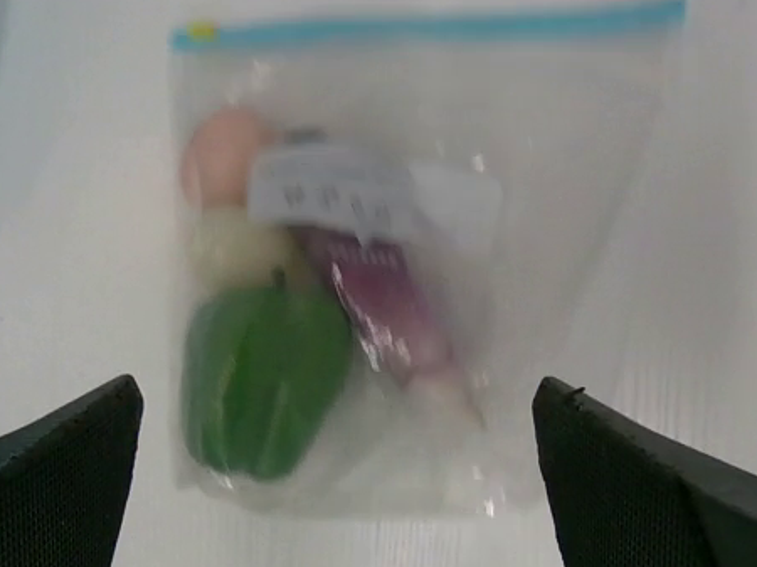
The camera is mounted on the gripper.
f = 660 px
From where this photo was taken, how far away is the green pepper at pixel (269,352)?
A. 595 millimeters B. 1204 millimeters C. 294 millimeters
C

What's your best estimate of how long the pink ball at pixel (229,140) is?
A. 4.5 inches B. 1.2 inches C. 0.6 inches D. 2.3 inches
D

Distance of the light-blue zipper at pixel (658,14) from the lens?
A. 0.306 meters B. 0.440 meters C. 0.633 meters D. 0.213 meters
A

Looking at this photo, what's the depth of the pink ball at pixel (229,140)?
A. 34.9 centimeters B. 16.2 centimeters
A

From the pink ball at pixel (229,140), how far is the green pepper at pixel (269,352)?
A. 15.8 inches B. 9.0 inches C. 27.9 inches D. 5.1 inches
D

